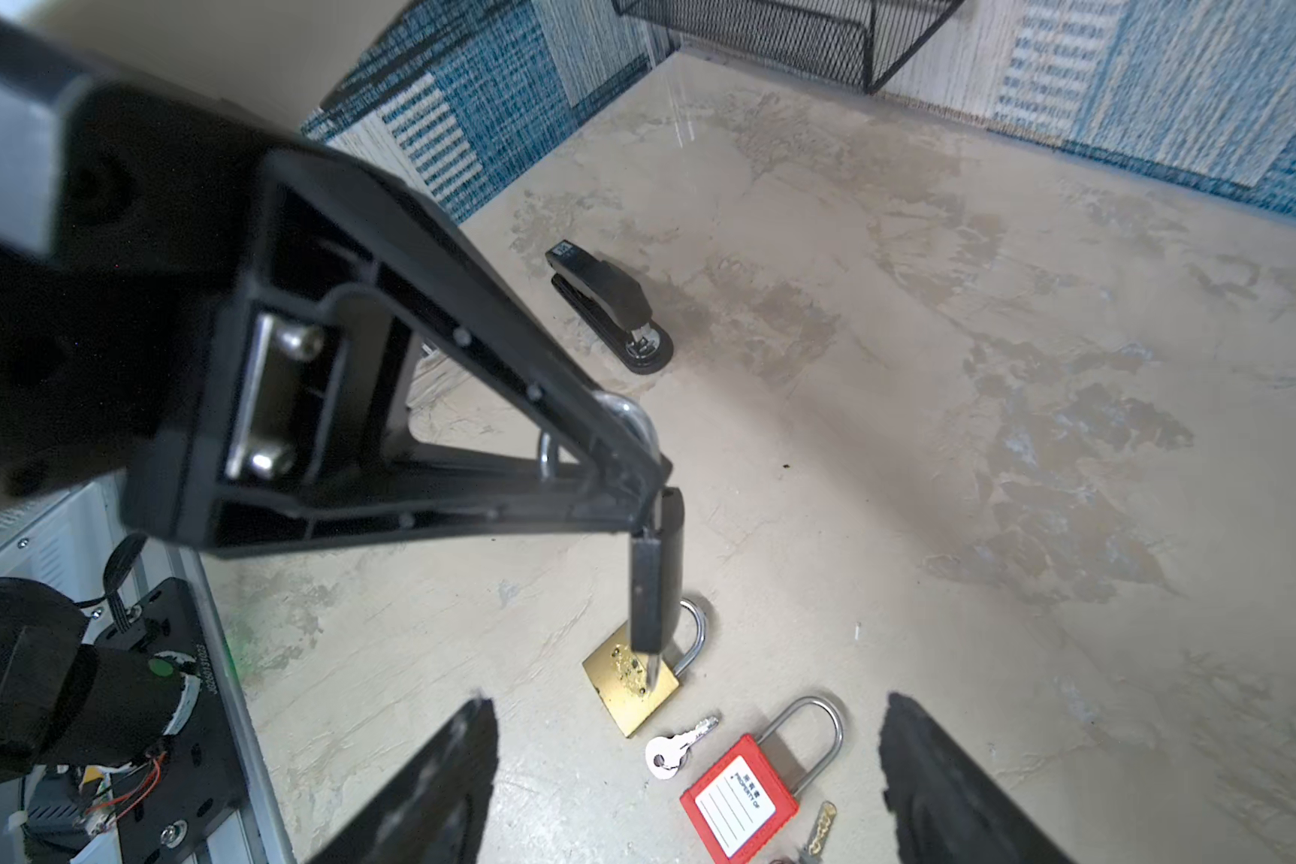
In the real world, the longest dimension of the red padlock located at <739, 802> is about 3.5 inches.
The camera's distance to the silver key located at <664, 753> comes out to 10.9 inches.
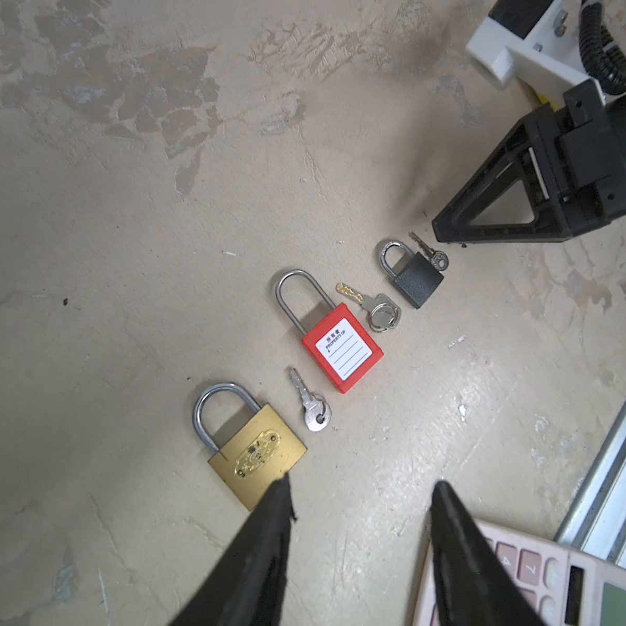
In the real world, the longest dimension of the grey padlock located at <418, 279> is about 2.1 inches.
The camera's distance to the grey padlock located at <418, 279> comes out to 10.5 inches.
